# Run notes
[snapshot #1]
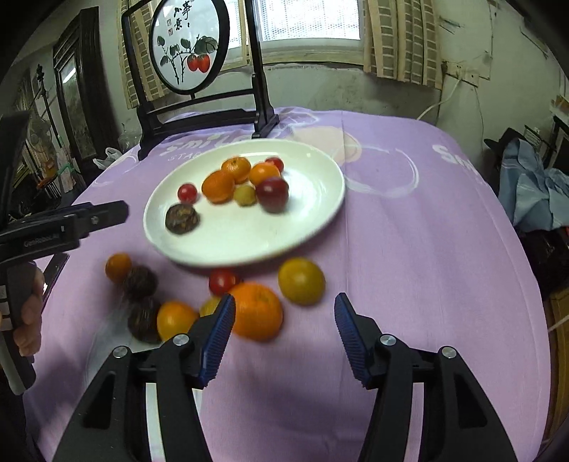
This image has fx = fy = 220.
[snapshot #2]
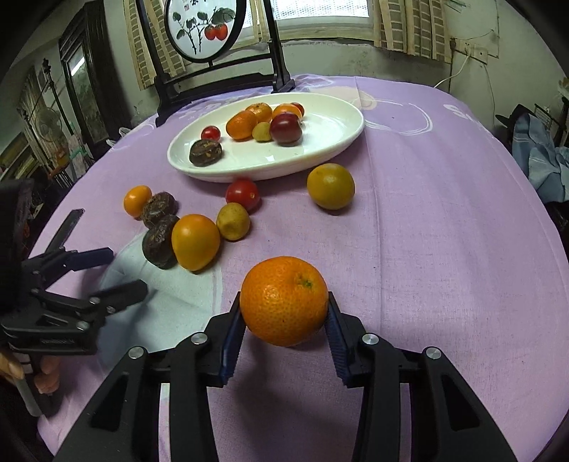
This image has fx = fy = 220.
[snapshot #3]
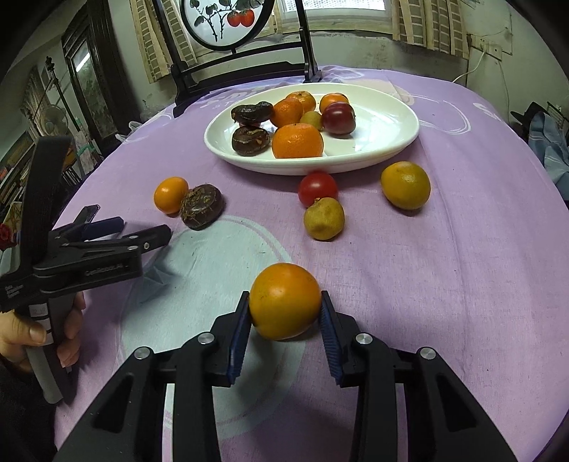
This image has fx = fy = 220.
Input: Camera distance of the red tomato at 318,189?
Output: 6.1 in.
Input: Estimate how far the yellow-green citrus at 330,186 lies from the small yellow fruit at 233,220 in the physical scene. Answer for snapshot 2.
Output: 3.0 in.
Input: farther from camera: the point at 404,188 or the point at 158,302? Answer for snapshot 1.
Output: The point at 404,188.
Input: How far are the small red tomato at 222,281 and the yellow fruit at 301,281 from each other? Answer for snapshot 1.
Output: 2.6 in.
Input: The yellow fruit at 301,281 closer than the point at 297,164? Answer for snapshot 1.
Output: Yes.
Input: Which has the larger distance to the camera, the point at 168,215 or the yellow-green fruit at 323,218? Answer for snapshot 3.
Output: The point at 168,215.
